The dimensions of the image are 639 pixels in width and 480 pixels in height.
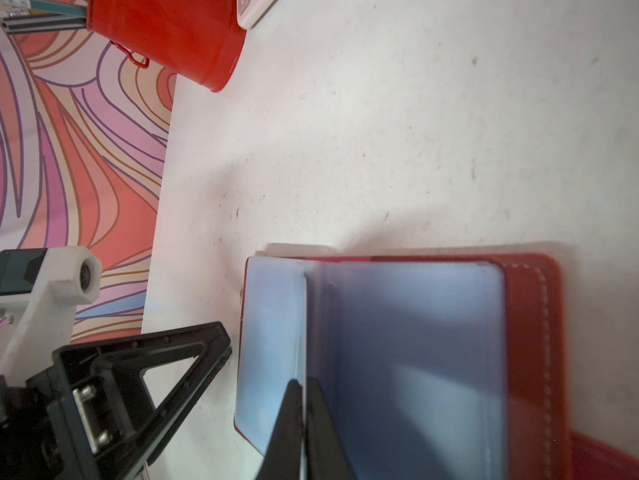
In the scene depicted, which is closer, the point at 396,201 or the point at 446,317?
the point at 446,317

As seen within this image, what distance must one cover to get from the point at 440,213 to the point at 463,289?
0.030 meters

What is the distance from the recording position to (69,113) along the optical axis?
15.80 inches

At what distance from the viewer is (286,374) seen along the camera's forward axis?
0.396 ft

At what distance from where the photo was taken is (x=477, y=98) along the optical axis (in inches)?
3.80

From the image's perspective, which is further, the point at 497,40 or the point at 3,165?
the point at 3,165

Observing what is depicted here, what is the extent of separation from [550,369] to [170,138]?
51.9 cm

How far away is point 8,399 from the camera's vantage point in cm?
10.5

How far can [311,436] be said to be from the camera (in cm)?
6.8

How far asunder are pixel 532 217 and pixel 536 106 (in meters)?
0.032

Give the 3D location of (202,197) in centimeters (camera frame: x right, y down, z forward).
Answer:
(-13.0, -4.3, 28.8)

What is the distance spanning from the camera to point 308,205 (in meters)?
0.155

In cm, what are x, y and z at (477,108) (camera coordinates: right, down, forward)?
(5.4, -4.2, 9.6)

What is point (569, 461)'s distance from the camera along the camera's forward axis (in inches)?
2.66

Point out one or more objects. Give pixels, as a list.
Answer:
- sleeves (409,332)

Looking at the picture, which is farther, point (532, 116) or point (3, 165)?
point (3, 165)

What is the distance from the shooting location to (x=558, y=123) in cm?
8.1

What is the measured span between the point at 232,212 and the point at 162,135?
388 mm
